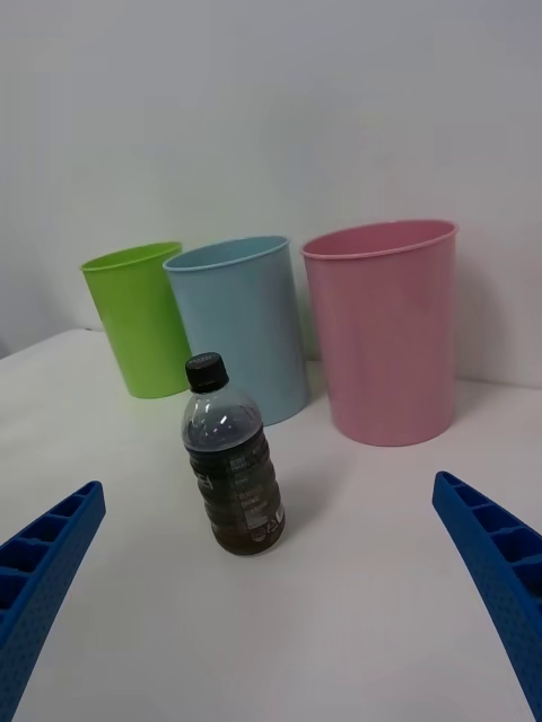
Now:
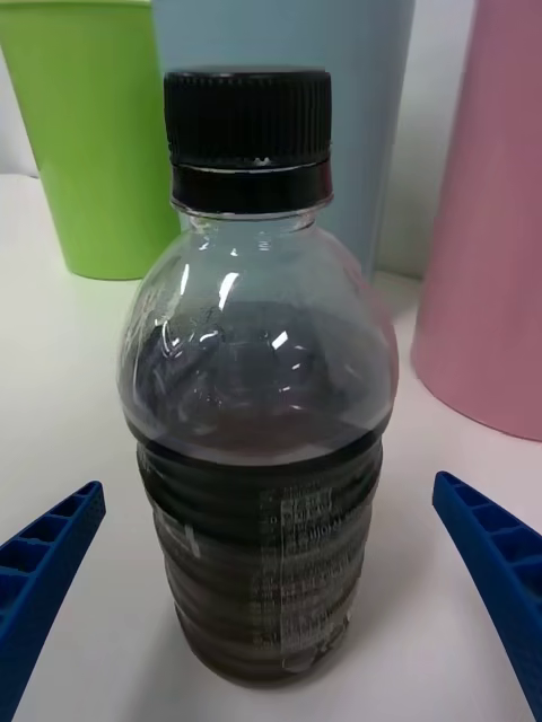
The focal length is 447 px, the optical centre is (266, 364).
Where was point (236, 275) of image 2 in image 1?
[207, 403]
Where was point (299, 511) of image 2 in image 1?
[236, 464]
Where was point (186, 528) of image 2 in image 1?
[207, 477]
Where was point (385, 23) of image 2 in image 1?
[271, 265]
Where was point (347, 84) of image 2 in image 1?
[259, 293]
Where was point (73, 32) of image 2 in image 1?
[126, 274]
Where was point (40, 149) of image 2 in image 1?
[110, 329]
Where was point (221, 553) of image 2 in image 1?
[217, 483]
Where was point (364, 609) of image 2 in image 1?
[293, 525]
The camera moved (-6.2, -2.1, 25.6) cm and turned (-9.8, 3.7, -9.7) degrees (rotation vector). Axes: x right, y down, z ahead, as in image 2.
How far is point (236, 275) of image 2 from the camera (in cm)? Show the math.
Same point in image 1: (207, 403)
Lens distortion: small
Corrected for the turn = (207, 403) rotated by (9.8, -3.7, 9.7) degrees = (178, 314)
Parallax in x = 178 - 236 = -58 px
Pixels from centre = 178 - 266 = -88 px
Depth = (focal length × move right - pixels from centre × move ahead) / parallax = (447 × (-6.2) - (-88) × 25.6) / (-58) = (-2771.4 - (-2252.8)) / (-58) = -518.6 / (-58) = 8.9 cm
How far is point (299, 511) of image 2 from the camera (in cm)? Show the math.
Same point in image 1: (236, 464)
Lens distortion: small
Corrected for the turn = (236, 464) rotated by (9.8, -3.7, 9.7) degrees = (198, 378)
Parallax in y = 378 - 511 = -133 px
Pixels from centre = 378 - 364 = 14 px
Depth = (focal length × move down - pixels from centre × move ahead) / parallax = (447 × (-2.1) - 14 × 25.6) / (-133) = (-938.7 - 358.4) / (-133) = -1297.1 / (-133) = 9.8 cm
